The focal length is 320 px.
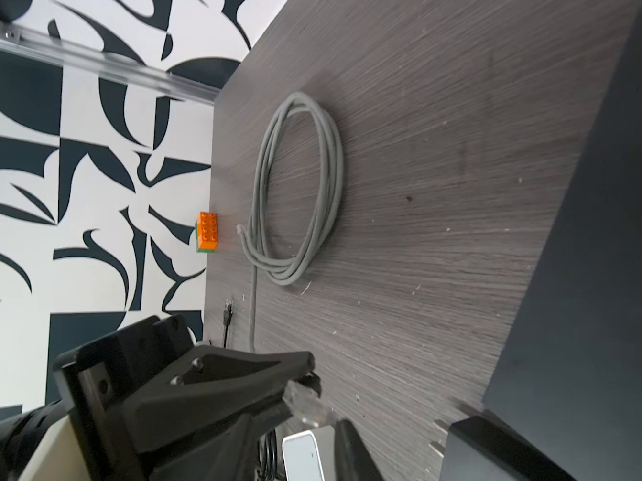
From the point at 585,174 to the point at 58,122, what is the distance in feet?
2.641

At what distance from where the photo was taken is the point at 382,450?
23.3 cm

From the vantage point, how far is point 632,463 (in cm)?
11.2

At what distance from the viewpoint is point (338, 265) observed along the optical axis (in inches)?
11.52

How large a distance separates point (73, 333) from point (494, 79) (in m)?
0.791

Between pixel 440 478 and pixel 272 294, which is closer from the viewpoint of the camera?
pixel 440 478

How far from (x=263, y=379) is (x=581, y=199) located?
14.3 centimetres

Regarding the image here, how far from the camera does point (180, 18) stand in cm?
52.3

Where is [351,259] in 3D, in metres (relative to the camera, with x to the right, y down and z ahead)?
(0.024, 0.016, 0.277)

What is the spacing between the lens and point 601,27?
15.0 cm

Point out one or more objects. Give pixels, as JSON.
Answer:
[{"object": "grey cable", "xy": [296, 189]}]

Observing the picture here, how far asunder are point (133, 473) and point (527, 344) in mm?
172

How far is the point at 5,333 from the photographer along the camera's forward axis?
559 millimetres

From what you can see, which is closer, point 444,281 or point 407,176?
point 444,281

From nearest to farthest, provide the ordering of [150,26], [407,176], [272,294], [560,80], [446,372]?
[560,80] < [446,372] < [407,176] < [272,294] < [150,26]

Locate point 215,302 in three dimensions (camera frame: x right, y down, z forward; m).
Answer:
(-0.212, 0.116, 0.620)

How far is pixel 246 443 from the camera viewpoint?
0.078 metres

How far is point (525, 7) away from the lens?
0.579 feet
